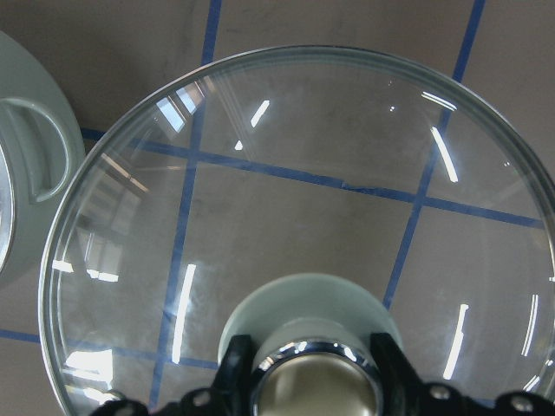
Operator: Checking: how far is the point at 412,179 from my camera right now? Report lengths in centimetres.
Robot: 38.9 centimetres
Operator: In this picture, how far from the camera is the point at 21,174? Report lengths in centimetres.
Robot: 27.1 centimetres
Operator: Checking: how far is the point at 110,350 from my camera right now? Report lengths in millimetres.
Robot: 210 millimetres
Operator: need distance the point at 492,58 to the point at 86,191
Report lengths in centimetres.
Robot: 37.9 centimetres
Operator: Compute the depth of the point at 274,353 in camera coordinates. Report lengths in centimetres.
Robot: 12.6 centimetres
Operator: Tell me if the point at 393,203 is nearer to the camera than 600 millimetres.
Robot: yes
